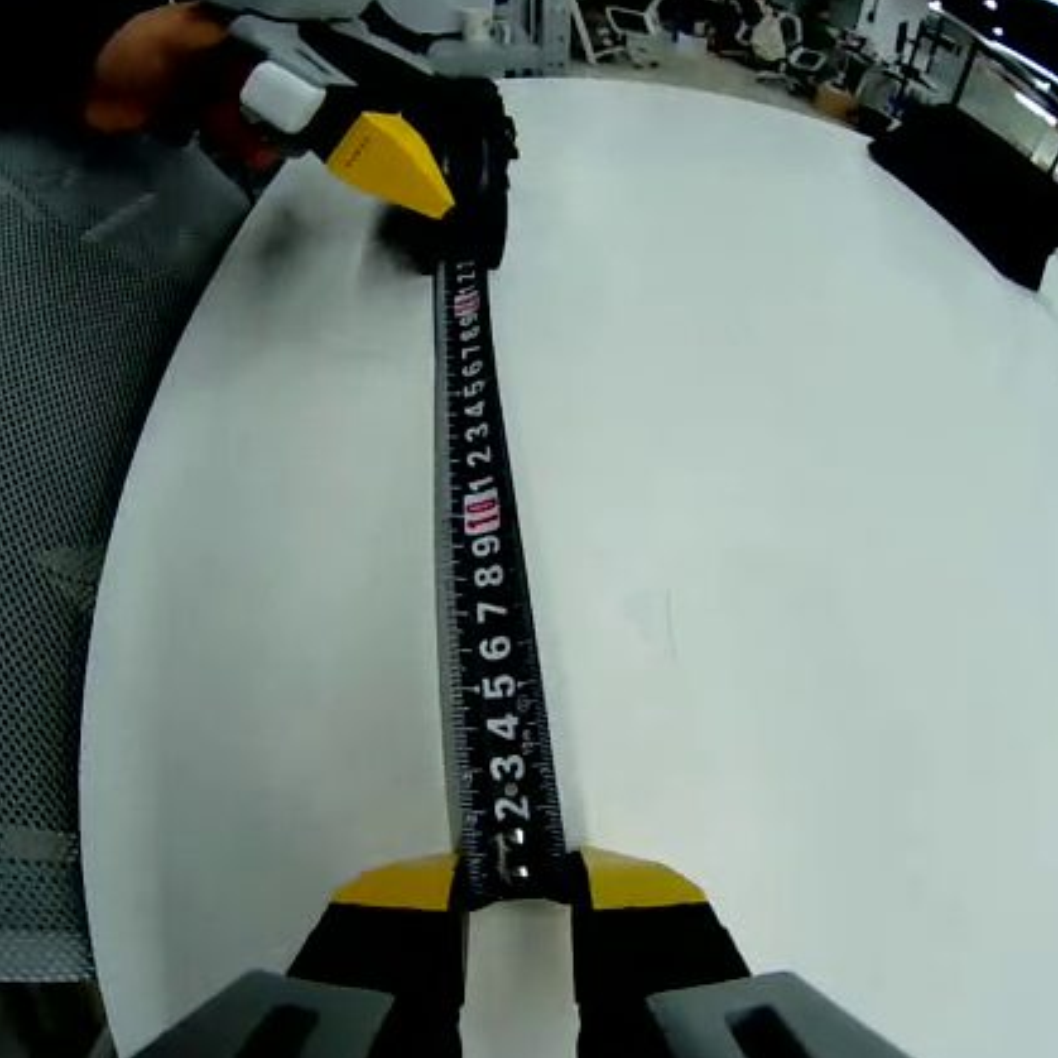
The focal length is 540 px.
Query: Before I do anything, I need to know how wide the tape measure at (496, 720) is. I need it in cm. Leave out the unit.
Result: 2.3
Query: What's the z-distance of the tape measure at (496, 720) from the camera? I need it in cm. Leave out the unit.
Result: 12.8
